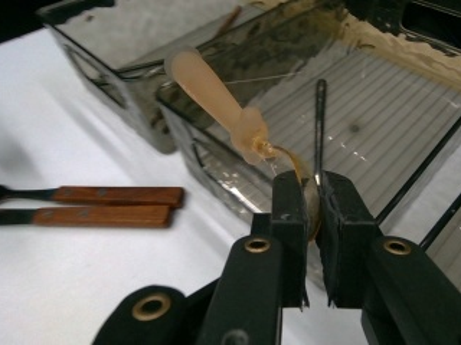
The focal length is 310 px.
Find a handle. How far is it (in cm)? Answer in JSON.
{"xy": [101, 216], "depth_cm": 21.8}
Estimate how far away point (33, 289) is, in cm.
19.8
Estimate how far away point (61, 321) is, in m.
0.186
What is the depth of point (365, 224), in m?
0.071
